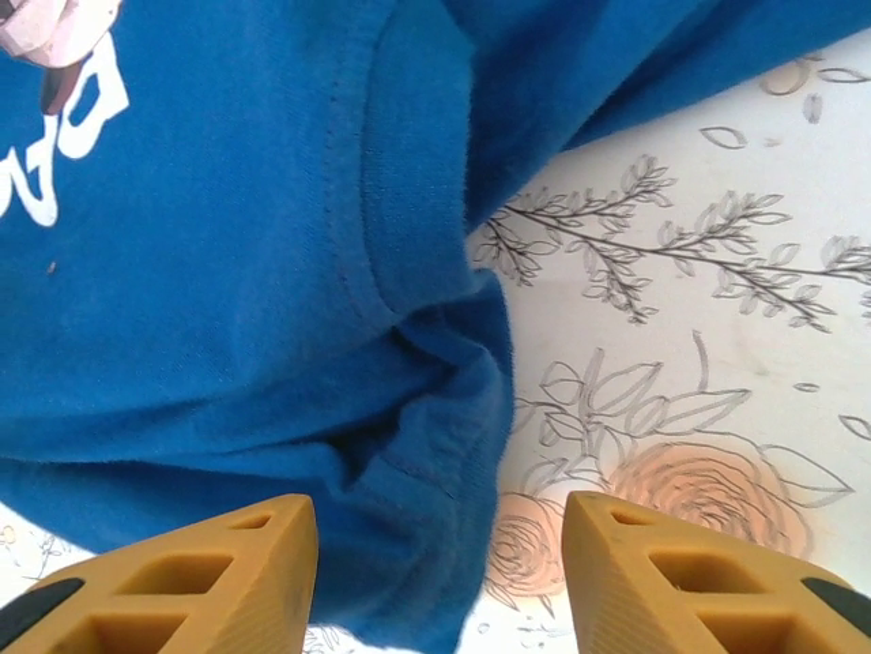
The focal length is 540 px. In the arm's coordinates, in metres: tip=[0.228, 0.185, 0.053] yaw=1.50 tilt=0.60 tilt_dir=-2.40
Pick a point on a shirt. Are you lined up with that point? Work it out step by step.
Shirt: pixel (423, 451)
Going straight down, the gripper lands at: (491, 478)
Error right in the picture ≈ -0.010 m
Error up in the picture ≈ 0.008 m
Picture right, in the arm's axes = (cos(yaw), sin(yaw)) = (cos(1.50), sin(1.50)) = (0.071, 0.997)
Picture up, in the arm's axes = (-sin(yaw), cos(yaw)) = (-0.997, 0.071)
Move = error right × picture right + error up × picture up = -0.010 × (0.071, 0.997) + 0.008 × (-0.997, 0.071) = (-0.009, -0.009) m
Target = tip + move = (0.228, 0.185) + (-0.009, -0.009) = (0.219, 0.176) m
Distance to move = √((-0.009)² + (-0.009)²) = 0.013 m
Lined up (within 0.02 m)? 0.013 < 0.02, so yes
